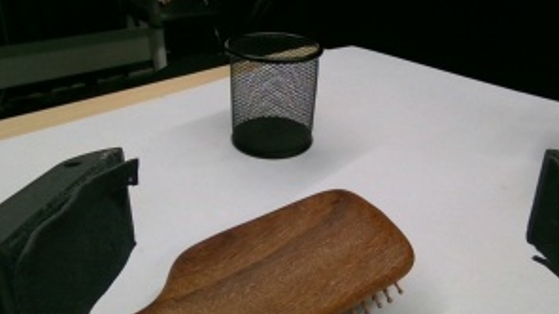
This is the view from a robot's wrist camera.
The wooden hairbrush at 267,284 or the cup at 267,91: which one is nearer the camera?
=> wooden hairbrush
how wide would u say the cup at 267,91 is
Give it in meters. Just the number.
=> 0.078
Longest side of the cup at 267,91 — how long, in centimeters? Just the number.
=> 12.4
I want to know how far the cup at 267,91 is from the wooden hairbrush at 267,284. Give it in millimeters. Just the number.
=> 200
